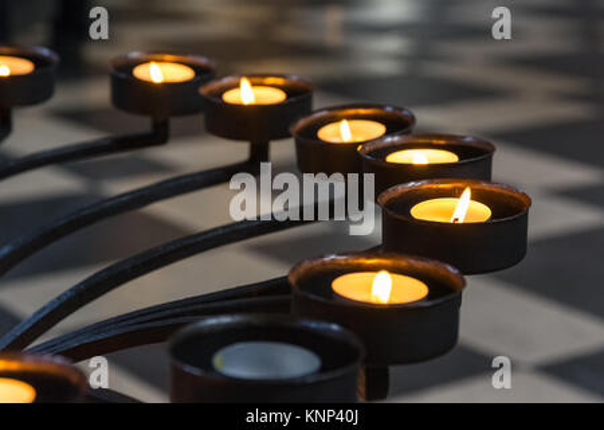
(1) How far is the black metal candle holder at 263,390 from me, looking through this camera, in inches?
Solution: About 23.3 inches
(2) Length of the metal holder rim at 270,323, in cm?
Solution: About 7.1 centimetres
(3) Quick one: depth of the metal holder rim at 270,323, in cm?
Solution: About 65.1 centimetres
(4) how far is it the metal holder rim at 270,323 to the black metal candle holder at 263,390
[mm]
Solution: About 62 millimetres
